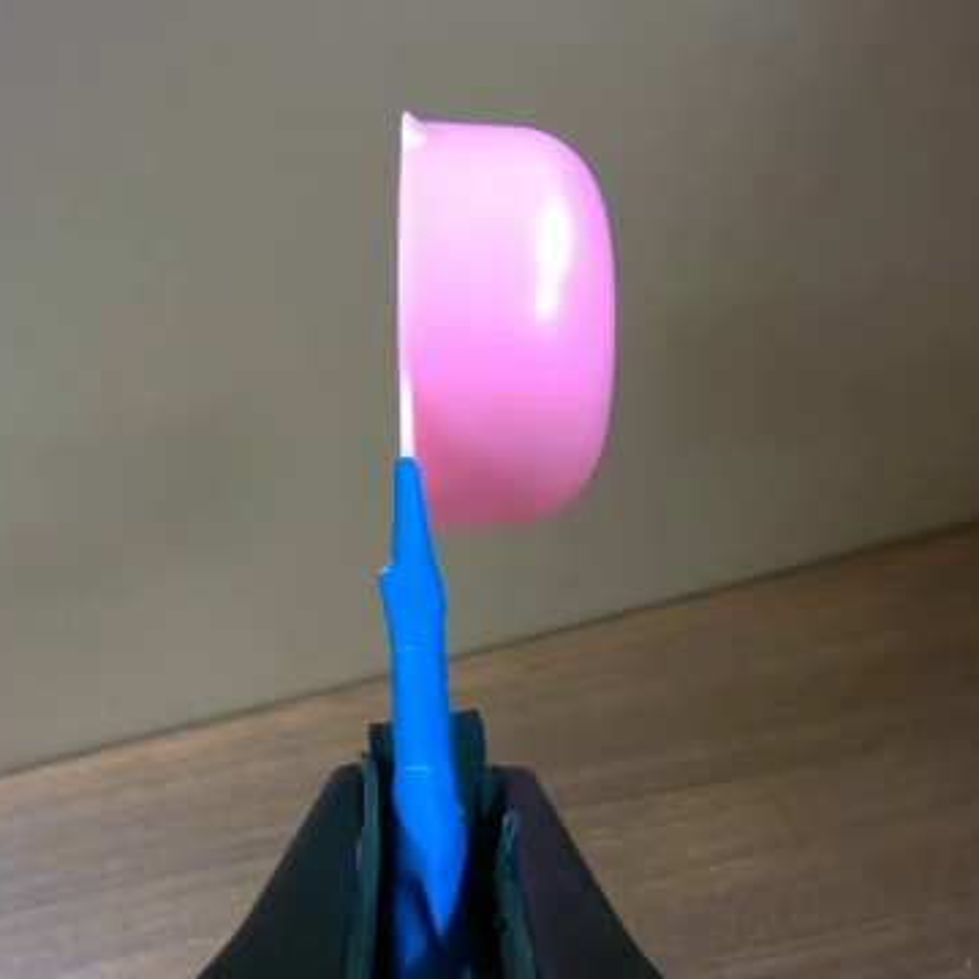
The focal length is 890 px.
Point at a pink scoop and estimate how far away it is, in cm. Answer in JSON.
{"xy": [507, 240], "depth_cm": 13.5}
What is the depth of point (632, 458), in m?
0.516
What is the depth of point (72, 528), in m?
0.462
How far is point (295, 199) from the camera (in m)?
0.372
